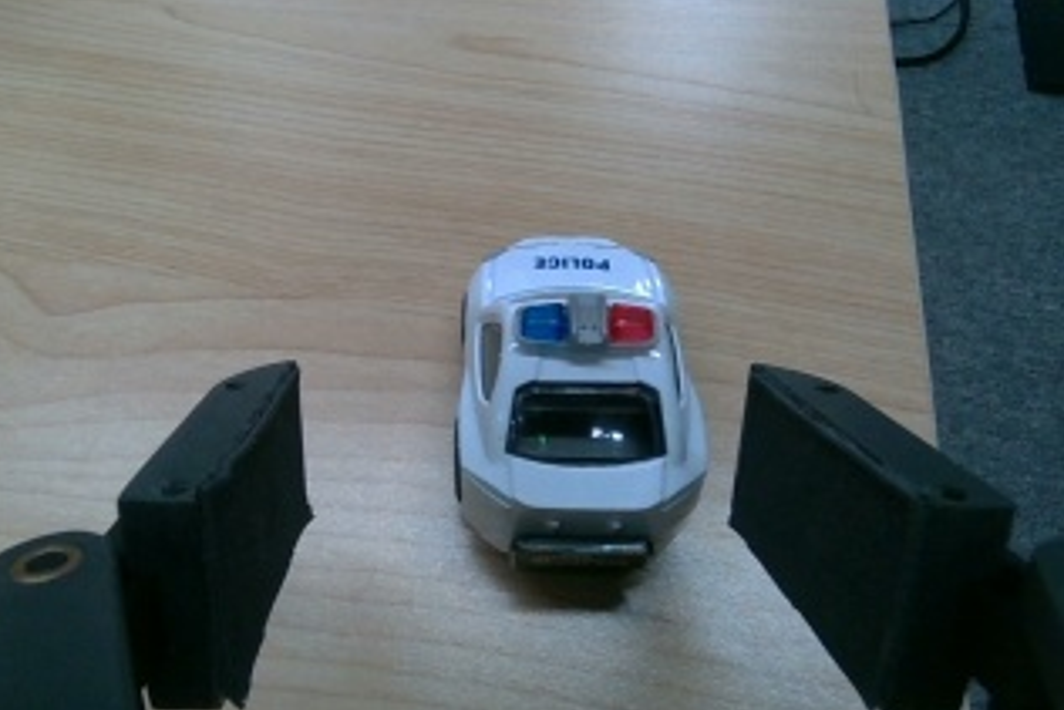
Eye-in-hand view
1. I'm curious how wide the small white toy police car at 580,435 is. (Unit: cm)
4 cm
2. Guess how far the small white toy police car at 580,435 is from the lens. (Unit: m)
0.11 m
